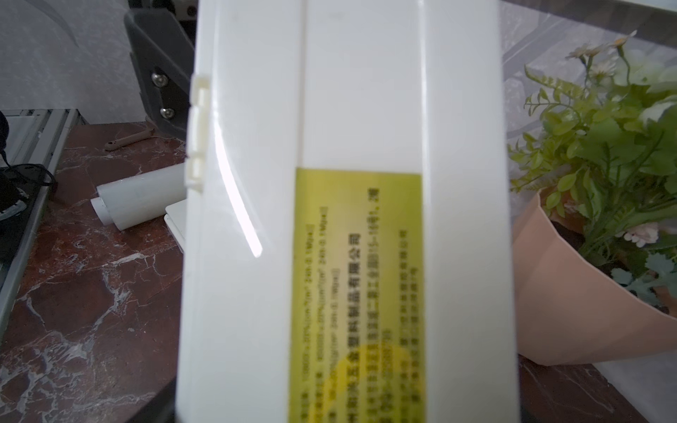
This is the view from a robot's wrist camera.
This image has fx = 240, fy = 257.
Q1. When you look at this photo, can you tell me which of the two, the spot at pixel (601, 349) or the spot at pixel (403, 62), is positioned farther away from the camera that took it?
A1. Ranking the spot at pixel (601, 349) and the spot at pixel (403, 62) by depth, the farther comes out as the spot at pixel (601, 349).

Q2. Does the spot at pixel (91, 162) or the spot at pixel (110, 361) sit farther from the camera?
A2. Between the spot at pixel (91, 162) and the spot at pixel (110, 361), the more distant from the lens is the spot at pixel (91, 162).

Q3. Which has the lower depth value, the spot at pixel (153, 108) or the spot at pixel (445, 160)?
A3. Of the spot at pixel (153, 108) and the spot at pixel (445, 160), nearest the camera position is the spot at pixel (445, 160).

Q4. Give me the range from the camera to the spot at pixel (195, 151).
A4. The z-distance from the camera to the spot at pixel (195, 151) is 5.6 centimeters.

